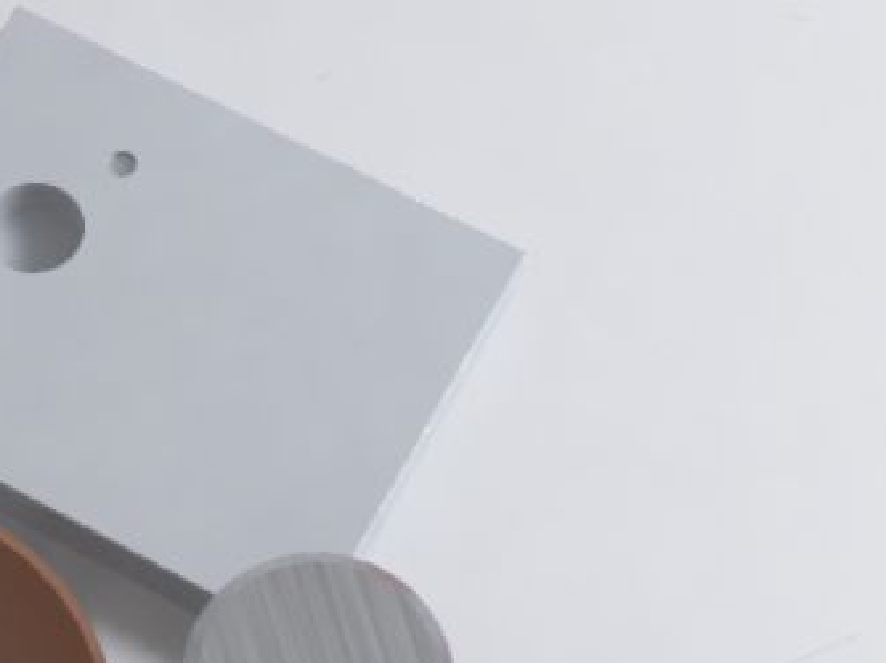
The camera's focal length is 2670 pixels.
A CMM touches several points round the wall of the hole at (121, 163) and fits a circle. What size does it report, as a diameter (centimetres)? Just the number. 1
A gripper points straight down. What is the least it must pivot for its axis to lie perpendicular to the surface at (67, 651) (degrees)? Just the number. 59
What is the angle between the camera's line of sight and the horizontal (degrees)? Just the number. 64
